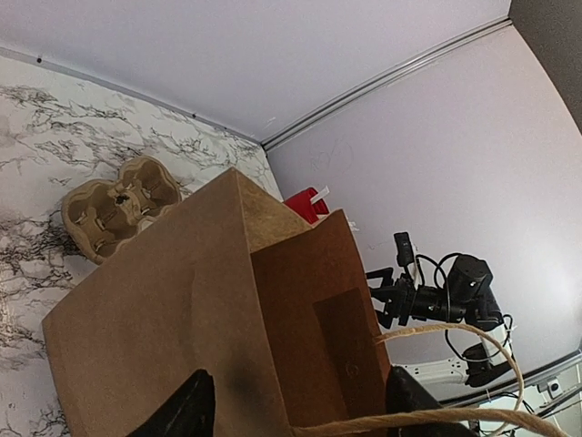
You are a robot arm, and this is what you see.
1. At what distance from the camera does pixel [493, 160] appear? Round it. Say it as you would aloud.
seventy-four centimetres
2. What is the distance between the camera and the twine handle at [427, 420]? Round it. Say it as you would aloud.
six centimetres
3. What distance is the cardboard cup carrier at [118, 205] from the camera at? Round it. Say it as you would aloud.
thirty-six centimetres
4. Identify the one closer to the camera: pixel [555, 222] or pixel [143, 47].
pixel [143, 47]
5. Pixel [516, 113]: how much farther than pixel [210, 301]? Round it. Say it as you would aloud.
fifty-eight centimetres
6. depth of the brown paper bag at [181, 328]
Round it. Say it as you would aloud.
thirteen centimetres
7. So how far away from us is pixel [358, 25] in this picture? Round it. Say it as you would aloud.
sixty-one centimetres
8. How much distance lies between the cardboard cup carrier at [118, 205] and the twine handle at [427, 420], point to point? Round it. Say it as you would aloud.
forty-one centimetres
